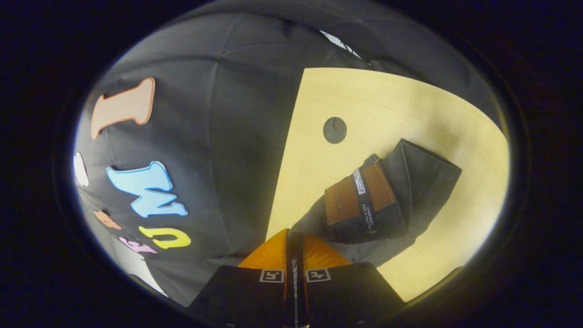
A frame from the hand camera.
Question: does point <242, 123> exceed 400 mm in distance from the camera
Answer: Yes.

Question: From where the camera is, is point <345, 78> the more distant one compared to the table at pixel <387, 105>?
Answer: Yes.

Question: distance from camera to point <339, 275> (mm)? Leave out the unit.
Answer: 60

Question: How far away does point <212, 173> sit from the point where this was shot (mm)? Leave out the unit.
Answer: 573

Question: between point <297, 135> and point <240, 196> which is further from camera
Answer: point <240, 196>

